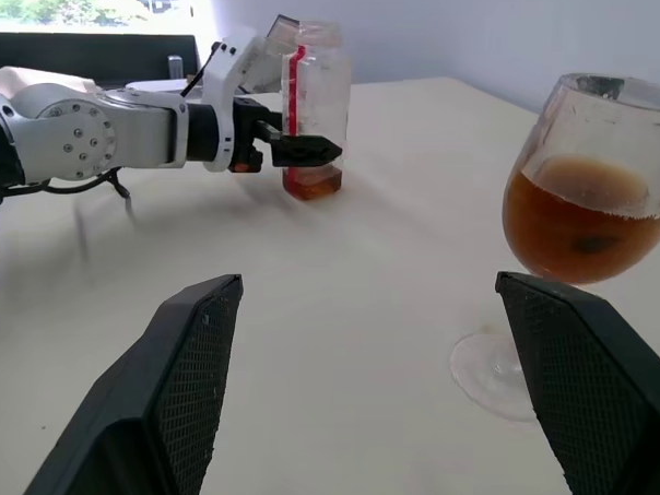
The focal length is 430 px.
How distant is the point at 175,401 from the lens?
0.210 ft

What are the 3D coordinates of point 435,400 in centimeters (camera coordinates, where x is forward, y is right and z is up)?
(25.9, 6.3, -9.2)

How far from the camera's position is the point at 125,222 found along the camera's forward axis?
0.396 metres

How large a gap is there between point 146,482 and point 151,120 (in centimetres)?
33.6

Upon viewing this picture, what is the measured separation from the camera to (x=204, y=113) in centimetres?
37.4

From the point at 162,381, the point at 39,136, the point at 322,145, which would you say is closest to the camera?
the point at 162,381

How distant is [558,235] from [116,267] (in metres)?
0.315

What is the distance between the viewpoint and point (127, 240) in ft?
1.228

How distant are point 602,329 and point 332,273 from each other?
285 mm

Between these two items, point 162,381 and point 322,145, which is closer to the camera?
point 162,381

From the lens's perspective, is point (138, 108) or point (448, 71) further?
point (448, 71)

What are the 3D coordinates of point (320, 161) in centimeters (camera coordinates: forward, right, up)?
(41.2, -0.9, 8.2)

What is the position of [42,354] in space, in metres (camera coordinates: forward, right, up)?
(0.272, -0.184, -0.069)

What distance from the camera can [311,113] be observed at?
392 mm

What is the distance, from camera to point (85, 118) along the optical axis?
31.1 centimetres

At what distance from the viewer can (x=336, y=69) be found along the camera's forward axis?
0.378 metres

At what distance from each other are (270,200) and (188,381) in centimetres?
38.6

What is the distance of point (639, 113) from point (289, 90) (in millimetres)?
286

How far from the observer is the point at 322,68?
0.371 metres

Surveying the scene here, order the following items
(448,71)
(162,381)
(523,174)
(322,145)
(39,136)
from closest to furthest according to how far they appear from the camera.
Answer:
(162,381) < (523,174) < (39,136) < (322,145) < (448,71)

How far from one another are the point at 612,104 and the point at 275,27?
313mm

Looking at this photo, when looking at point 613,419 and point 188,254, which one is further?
point 188,254

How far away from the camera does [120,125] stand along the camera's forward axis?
33.1cm
